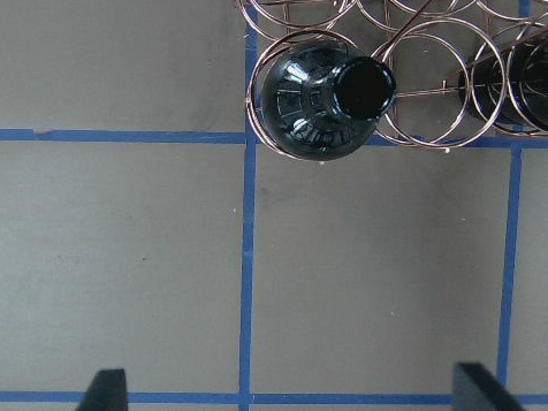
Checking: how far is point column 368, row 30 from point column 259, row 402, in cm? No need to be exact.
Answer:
35 cm
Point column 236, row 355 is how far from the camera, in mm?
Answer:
491 mm
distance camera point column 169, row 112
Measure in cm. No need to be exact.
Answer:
46 cm
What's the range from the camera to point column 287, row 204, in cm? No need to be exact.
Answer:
47 cm
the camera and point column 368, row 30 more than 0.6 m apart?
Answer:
no
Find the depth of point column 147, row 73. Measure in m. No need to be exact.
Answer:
0.45 m
